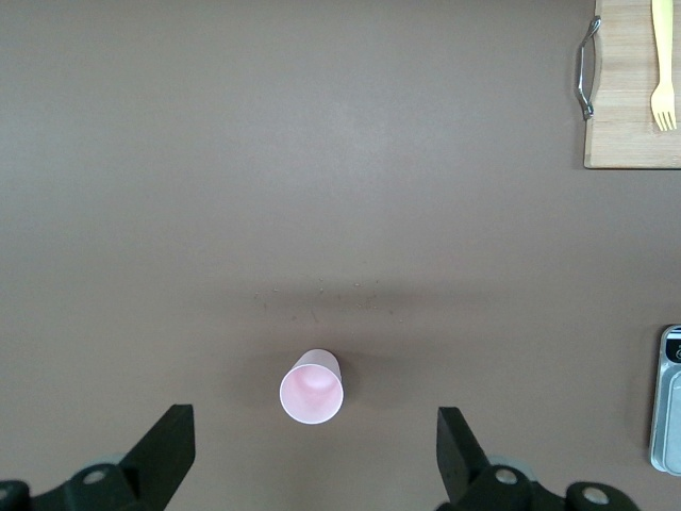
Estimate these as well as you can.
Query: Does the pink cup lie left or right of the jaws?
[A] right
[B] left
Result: B
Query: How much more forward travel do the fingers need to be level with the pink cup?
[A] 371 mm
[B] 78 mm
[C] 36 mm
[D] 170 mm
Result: A
